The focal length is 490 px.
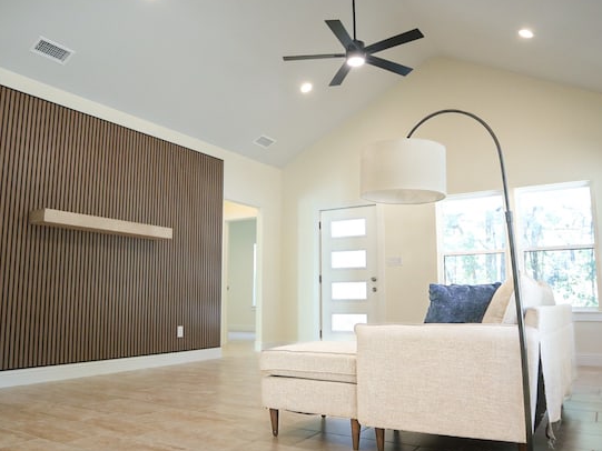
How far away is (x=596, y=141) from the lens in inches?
225

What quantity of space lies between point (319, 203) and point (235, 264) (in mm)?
4674

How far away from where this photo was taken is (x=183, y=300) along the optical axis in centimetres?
606

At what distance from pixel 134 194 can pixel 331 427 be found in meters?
3.68

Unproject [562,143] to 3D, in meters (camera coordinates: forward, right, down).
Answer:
(5.91, 3.11, -0.97)

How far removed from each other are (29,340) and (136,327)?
1198mm

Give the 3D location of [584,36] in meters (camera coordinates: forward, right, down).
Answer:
(4.50, 2.57, -1.72)

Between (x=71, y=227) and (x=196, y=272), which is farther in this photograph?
(x=196, y=272)

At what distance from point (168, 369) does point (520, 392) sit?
4.12m

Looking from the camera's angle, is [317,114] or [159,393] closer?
[159,393]

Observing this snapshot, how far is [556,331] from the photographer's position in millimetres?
2967

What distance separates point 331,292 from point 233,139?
8.82 ft

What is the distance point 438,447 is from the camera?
2.55 meters

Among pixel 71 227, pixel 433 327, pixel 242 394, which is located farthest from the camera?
pixel 71 227

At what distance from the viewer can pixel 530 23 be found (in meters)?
4.71

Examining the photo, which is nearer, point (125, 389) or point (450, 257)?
point (125, 389)

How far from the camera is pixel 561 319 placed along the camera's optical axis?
10.7ft

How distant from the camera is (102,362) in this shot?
503 cm

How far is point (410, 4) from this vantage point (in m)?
5.64

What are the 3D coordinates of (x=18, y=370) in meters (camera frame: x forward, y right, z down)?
(4.31, -2.47, 1.27)

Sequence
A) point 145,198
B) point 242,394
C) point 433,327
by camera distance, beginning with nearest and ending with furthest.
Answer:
1. point 433,327
2. point 242,394
3. point 145,198

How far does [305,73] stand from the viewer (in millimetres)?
6225

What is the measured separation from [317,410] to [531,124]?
497 cm
